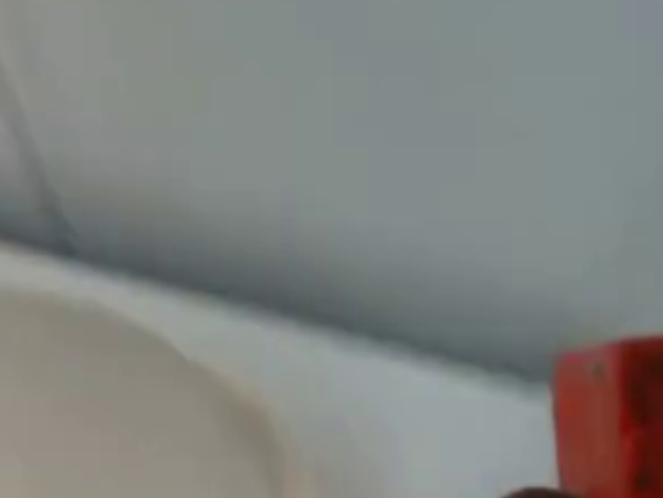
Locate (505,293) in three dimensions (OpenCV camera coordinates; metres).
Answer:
(0.075, 0.019, 0.581)

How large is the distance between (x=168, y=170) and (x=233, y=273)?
7.6 centimetres

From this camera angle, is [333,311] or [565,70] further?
[333,311]

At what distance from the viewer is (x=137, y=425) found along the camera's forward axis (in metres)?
0.535

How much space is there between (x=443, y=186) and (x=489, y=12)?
0.343 feet

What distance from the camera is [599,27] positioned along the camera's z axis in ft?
1.417

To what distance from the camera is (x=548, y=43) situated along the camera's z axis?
44.6 centimetres

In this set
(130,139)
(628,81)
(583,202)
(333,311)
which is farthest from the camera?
(333,311)

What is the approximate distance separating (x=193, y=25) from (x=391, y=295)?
0.563 feet

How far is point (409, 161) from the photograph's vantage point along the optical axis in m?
0.527

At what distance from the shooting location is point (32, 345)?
1.837 ft

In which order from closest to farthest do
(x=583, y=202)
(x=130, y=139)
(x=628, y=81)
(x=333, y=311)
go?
(x=628, y=81), (x=583, y=202), (x=130, y=139), (x=333, y=311)

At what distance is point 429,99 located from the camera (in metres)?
0.491

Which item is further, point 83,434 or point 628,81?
point 83,434

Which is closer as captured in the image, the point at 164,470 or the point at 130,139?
the point at 164,470

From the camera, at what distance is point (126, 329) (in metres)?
0.562

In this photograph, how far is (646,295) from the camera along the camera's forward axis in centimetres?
54.9

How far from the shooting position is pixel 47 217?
0.660m

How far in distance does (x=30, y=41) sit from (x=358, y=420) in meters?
0.201

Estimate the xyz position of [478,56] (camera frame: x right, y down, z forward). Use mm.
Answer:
(50, -66, 463)

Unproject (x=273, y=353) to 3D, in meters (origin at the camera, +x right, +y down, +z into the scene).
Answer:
(-0.024, 0.044, 0.571)

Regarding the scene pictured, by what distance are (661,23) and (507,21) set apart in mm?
50

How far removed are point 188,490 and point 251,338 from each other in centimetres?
8.4
